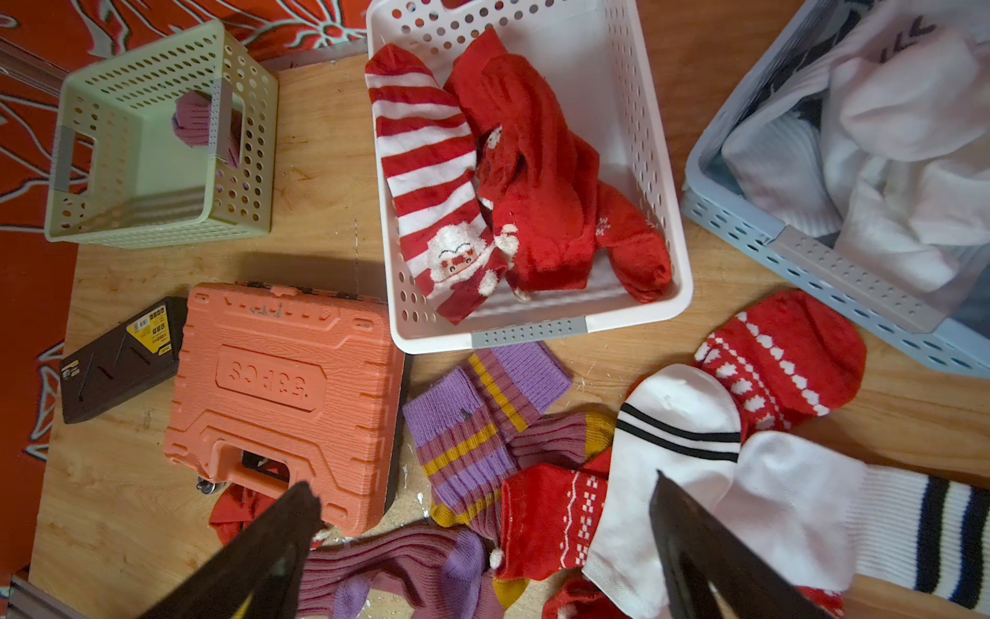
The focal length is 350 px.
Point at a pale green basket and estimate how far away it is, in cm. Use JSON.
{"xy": [166, 192], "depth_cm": 50.0}
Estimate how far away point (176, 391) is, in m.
0.383
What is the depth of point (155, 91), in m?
0.478
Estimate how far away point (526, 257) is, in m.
0.292
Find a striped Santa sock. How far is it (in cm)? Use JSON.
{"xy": [424, 143], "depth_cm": 28.2}
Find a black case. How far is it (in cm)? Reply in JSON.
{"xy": [118, 366], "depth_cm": 46.5}
